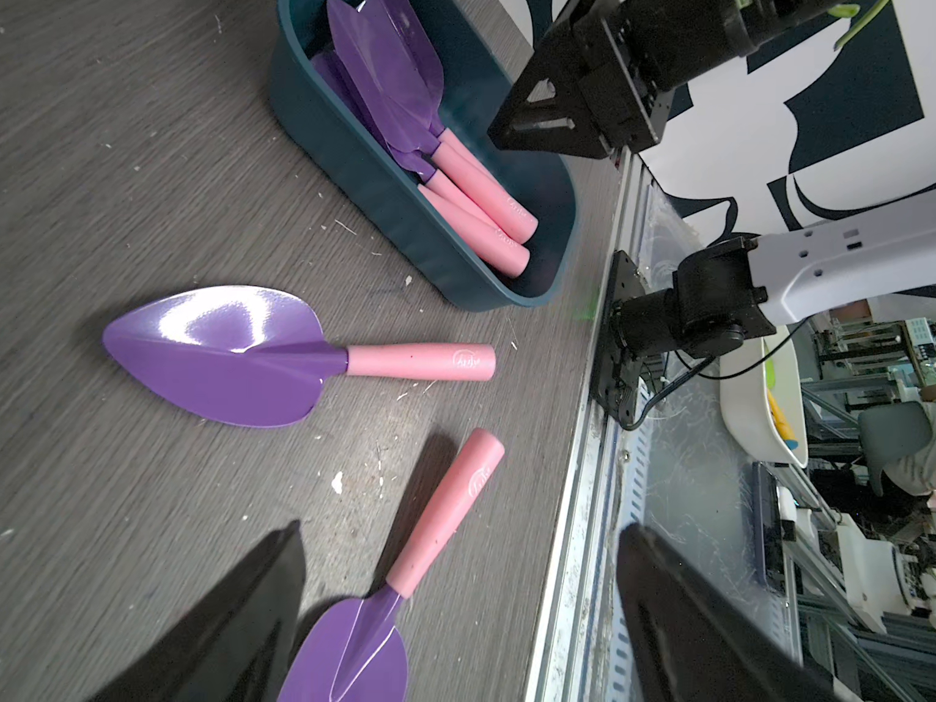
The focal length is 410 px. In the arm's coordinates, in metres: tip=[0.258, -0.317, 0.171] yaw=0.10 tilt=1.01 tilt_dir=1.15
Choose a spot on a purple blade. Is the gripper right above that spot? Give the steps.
Purple blade: at (228, 351)
Going straight down, the gripper lands at: (265, 516)
Gap right in the image: about -0.032 m
Gap up in the image: about 0.074 m
Image right, in the arm's axes = (cos(yaw), sin(yaw)) = (cos(0.10), sin(0.10)) = (0.995, 0.100)
Image up, in the arm's axes = (-sin(yaw), cos(yaw)) = (-0.100, 0.995)
Move = gap right * image right + gap up * image up = -0.032 * (0.995, 0.100) + 0.074 * (-0.100, 0.995) = (-0.039, 0.070) m
Target = tip + move = (0.258, -0.317) + (-0.039, 0.070) = (0.219, -0.247) m
Length of the move = sqrt((-0.039)^2 + 0.070^2) = 0.080 m
Lined up (within 0.02 m)? 0.080 >= 0.02, so no
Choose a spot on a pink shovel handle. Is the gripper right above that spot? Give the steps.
Pink shovel handle: at (481, 453)
Going straight down, the gripper lands at: (265, 516)
Gap right in the image: about 0.118 m
Gap up in the image: about 0.031 m
Image right, in the arm's axes = (cos(yaw), sin(yaw)) = (cos(0.10), sin(0.10)) = (0.995, 0.100)
Image up, in the arm's axes = (-sin(yaw), cos(yaw)) = (-0.100, 0.995)
Move = gap right * image right + gap up * image up = 0.118 * (0.995, 0.100) + 0.031 * (-0.100, 0.995) = (0.114, 0.043) m
Target = tip + move = (0.258, -0.317) + (0.114, 0.043) = (0.372, -0.274) m
Length of the move = sqrt(0.114^2 + 0.043^2) = 0.122 m
Lined up (within 0.02 m)? 0.122 >= 0.02, so no
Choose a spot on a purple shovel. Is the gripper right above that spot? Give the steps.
Purple shovel: at (351, 665)
Going straight down, the gripper lands at: (265, 516)
Gap right in the image: about 0.052 m
Gap up in the image: about -0.069 m
Image right, in the arm's axes = (cos(yaw), sin(yaw)) = (cos(0.10), sin(0.10)) = (0.995, 0.100)
Image up, in the arm's axes = (-sin(yaw), cos(yaw)) = (-0.100, 0.995)
Move = gap right * image right + gap up * image up = 0.052 * (0.995, 0.100) + (-0.069) * (-0.100, 0.995) = (0.059, -0.063) m
Target = tip + move = (0.258, -0.317) + (0.059, -0.063) = (0.317, -0.380) m
Length of the move = sqrt(0.059^2 + (-0.063)^2) = 0.086 m
Lined up (within 0.02 m)? 0.086 >= 0.02, so no
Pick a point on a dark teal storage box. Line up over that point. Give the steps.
Dark teal storage box: at (314, 117)
Going straight down, the gripper lands at: (265, 516)
Gap right in the image: about -0.015 m (measured parallel to the ground, though from here the point appears right of the landing spot)
Gap up in the image: about 0.202 m
Image right, in the arm's axes = (cos(yaw), sin(yaw)) = (cos(0.10), sin(0.10)) = (0.995, 0.100)
Image up, in the arm's axes = (-sin(yaw), cos(yaw)) = (-0.100, 0.995)
Move = gap right * image right + gap up * image up = -0.015 * (0.995, 0.100) + 0.202 * (-0.100, 0.995) = (-0.035, 0.199) m
Target = tip + move = (0.258, -0.317) + (-0.035, 0.199) = (0.223, -0.118) m
Length of the move = sqrt((-0.035)^2 + 0.199^2) = 0.202 m
Lined up to begin with (within 0.02 m)? 0.202 >= 0.02, so no
